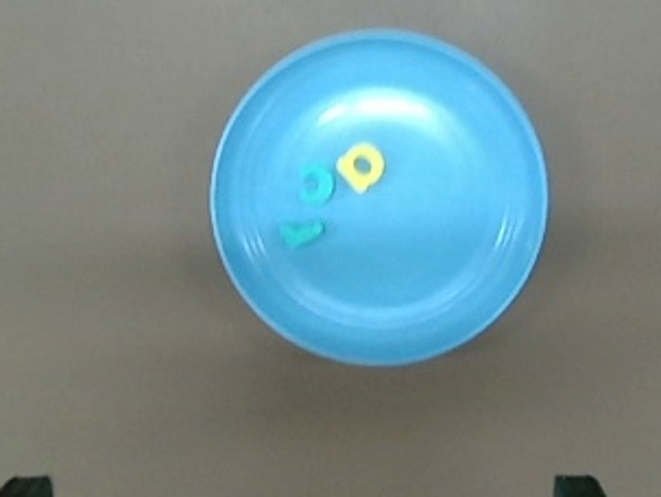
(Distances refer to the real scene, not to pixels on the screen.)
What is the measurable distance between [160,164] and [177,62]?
64 mm

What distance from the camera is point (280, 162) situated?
50.6 centimetres

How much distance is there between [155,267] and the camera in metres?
0.54

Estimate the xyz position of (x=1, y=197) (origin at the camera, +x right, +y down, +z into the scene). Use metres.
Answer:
(-0.205, -0.033, 0.533)

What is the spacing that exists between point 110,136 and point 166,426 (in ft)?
0.62

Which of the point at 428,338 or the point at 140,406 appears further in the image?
the point at 140,406

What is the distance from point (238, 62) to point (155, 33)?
53 millimetres

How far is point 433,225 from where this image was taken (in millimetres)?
512

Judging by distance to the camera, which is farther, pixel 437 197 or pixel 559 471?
pixel 559 471

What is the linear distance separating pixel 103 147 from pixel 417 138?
193 mm

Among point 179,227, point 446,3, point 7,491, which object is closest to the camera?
point 7,491

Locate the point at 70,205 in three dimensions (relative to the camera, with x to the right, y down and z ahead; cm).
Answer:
(-16.1, -2.7, 53.1)

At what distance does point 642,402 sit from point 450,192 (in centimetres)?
18.1

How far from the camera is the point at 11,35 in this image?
1.680ft

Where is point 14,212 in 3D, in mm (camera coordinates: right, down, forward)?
(-197, -23, 535)

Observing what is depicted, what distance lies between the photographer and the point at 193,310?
0.54 metres

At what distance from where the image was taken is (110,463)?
22.20 inches

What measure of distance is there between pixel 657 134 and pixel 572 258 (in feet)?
0.30

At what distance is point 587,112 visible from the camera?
1.637 ft

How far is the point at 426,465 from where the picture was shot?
0.55 metres

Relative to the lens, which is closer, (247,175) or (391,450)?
(247,175)

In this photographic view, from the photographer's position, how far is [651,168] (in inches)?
19.81

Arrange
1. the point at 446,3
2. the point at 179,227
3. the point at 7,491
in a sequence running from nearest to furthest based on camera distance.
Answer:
1. the point at 7,491
2. the point at 446,3
3. the point at 179,227
